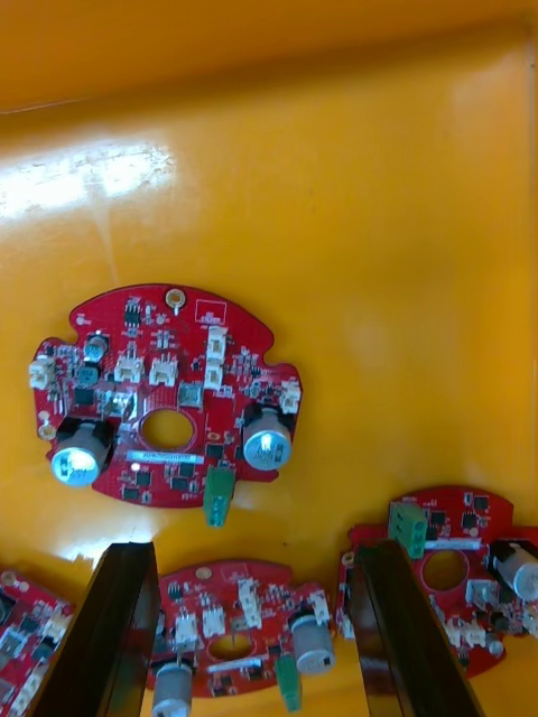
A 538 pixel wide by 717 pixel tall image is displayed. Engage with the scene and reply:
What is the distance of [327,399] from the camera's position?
0.167 m

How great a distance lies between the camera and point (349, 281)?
15.6 cm

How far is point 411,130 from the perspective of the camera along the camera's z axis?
14.3 centimetres

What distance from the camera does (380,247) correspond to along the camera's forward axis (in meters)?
0.153

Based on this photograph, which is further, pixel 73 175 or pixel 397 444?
pixel 397 444

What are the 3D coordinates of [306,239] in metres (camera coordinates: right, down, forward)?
(0.016, -0.037, 0.150)

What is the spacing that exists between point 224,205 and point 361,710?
21.9 centimetres

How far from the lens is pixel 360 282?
0.156 m

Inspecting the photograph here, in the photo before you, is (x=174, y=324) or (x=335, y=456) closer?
(x=174, y=324)

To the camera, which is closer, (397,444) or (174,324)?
(174,324)

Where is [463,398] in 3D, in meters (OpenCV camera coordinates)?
(0.080, 0.020, 0.171)

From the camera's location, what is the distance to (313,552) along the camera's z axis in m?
0.185

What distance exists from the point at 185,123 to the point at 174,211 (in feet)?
0.088

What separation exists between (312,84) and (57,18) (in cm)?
7.5

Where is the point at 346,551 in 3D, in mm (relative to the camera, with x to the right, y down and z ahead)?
(37, 85, 183)

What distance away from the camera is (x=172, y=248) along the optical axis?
0.485 ft

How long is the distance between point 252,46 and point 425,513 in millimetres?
177

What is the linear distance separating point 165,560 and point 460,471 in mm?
127

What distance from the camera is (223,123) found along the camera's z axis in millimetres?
139

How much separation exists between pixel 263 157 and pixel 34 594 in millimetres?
185

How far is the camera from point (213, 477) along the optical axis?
0.161 m
